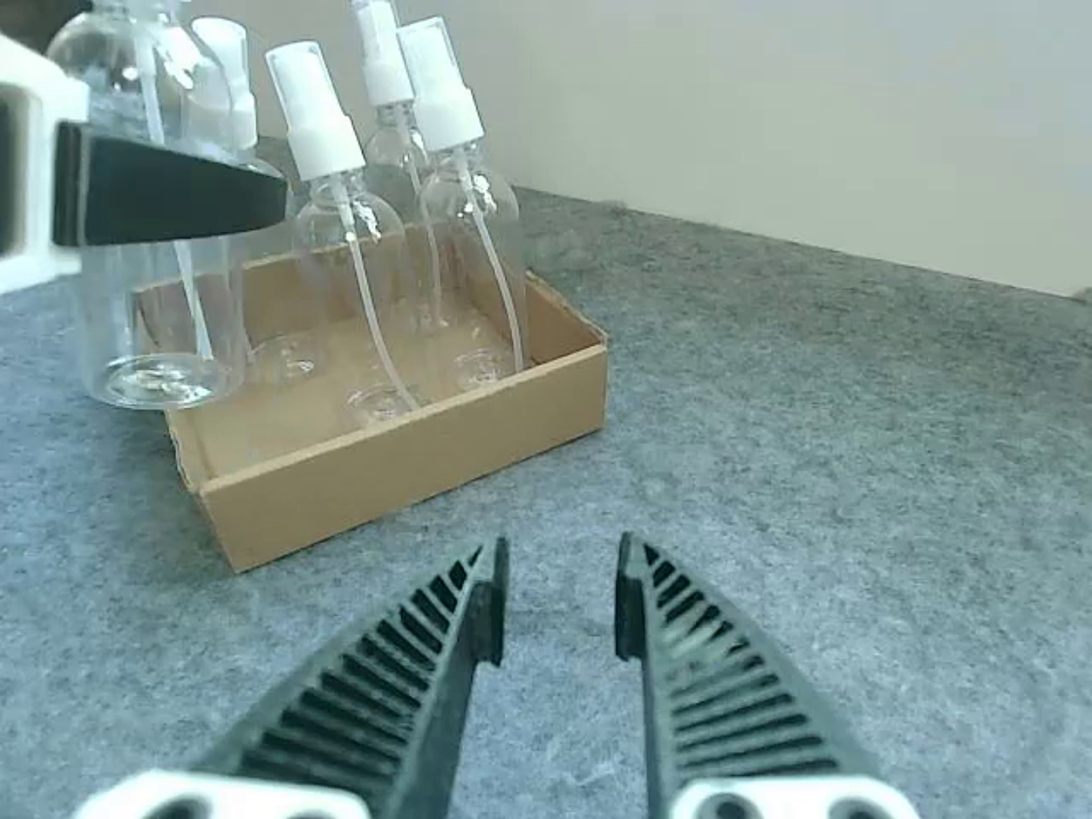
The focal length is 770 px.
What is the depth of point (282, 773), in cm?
8.0
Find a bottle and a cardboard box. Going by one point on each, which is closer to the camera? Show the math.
Bottle: at (468, 200), depth: about 28.8 cm
Cardboard box: at (316, 476), depth: about 25.5 cm
Depths: 25.5 < 28.8
Closer: cardboard box
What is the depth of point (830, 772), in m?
0.078
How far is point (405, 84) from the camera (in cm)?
31.0
